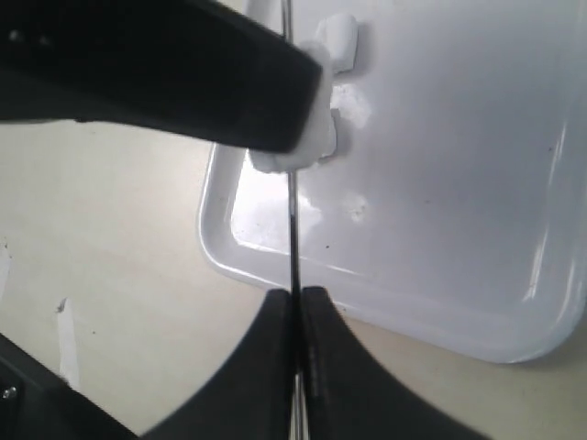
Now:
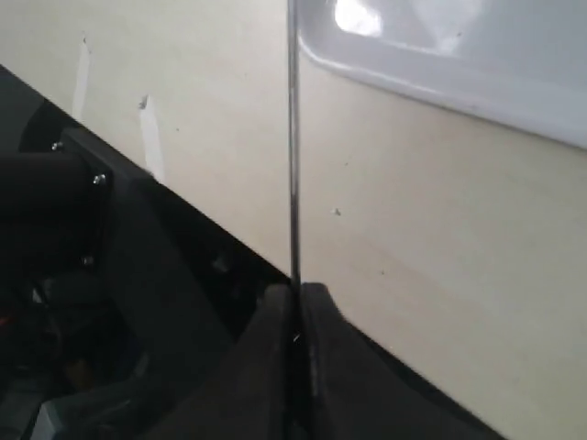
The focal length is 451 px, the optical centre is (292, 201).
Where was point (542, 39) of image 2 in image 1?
[386, 250]
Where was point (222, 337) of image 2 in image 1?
out of view
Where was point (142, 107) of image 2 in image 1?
[60, 311]
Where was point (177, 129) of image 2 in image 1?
[93, 332]
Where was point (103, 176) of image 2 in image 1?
[13, 389]
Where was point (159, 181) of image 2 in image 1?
[73, 388]
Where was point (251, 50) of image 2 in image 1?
[163, 256]
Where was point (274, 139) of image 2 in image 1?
[186, 338]
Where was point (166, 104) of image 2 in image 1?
[83, 308]
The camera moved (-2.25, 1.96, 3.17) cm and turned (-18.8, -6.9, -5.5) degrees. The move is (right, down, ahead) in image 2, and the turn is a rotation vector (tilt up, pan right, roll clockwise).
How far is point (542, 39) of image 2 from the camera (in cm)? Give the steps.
Match in image 1: (386, 250)
Lens distortion: small
Without the rotation = (386, 250) rotated by (18.8, 6.9, 5.5) degrees = (449, 112)
Shift in x = 449 - 542 = -93 px
Pixels from centre = 449 - 292 = 157 px
Depth = (focal length × move right - pixels from centre × move ahead) / shift = (451 × (-2.25) - 157 × 3.17) / (-93) = (-1014.75 - 497.69) / (-93) = -1512.44 / (-93) = 16.3 cm
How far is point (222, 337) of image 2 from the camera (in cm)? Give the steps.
Match in image 1: out of view, so can't triangulate
Estimated depth ≈ 36.0 cm
